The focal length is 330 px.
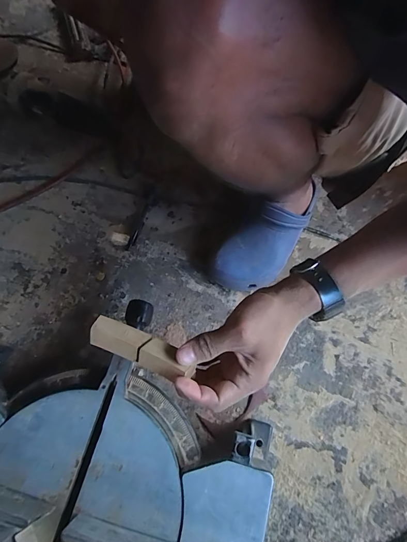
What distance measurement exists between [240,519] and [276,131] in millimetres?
408

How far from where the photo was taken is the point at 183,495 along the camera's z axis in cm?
39.1

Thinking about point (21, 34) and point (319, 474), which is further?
point (21, 34)

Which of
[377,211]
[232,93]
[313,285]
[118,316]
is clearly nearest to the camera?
[232,93]

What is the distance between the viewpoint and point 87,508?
0.39m

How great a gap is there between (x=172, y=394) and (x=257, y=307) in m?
0.29

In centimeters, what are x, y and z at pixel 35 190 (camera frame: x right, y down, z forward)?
(-32.7, -15.7, 65.2)

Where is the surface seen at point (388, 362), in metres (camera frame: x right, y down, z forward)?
(0.294, 0.145, 0.532)

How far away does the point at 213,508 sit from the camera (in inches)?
15.22

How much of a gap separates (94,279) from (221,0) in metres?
0.48

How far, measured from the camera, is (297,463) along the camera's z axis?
1.581ft

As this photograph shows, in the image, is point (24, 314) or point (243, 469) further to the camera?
point (24, 314)

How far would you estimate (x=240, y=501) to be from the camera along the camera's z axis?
0.39m

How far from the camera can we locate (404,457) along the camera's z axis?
48.0 centimetres

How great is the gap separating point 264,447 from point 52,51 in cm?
94.4

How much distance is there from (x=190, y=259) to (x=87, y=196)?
0.24 m

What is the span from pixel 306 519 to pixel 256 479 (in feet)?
0.44

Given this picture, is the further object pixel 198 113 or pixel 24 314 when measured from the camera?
pixel 24 314

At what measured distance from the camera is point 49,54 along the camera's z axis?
2.594 ft

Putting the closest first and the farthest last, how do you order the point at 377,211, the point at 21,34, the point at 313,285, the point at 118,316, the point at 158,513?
the point at 313,285
the point at 158,513
the point at 118,316
the point at 377,211
the point at 21,34

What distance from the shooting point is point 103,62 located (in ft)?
2.51

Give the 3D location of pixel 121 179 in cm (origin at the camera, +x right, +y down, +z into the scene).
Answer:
(-16.4, -18.2, 66.4)

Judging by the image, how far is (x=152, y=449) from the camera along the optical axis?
409mm
